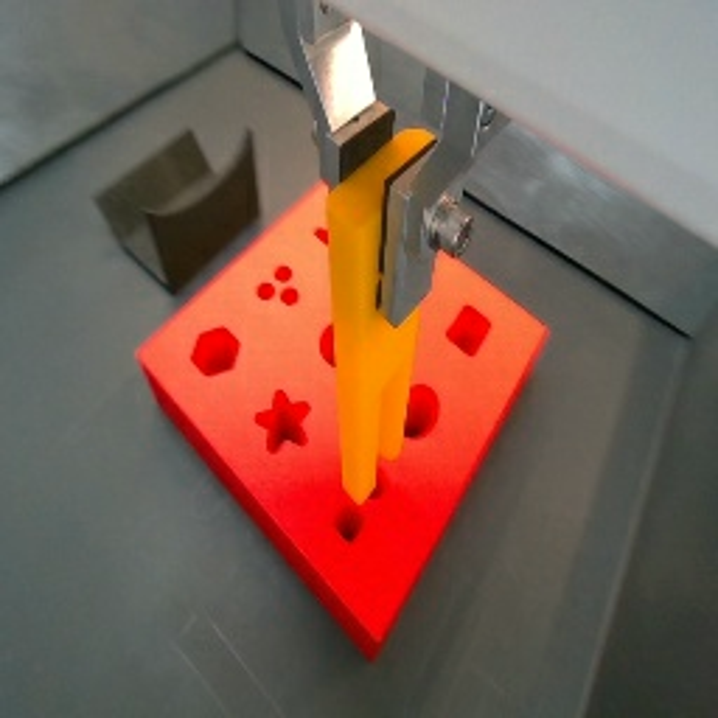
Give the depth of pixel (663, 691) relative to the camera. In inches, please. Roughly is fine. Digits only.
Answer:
9
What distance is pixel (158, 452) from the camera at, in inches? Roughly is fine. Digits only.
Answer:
13
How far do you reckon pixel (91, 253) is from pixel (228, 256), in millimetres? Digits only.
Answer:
136
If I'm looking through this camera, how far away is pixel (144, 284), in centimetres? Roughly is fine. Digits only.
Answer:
42
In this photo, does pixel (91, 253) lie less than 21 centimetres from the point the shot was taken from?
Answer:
No
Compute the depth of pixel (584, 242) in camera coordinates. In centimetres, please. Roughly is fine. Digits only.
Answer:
45
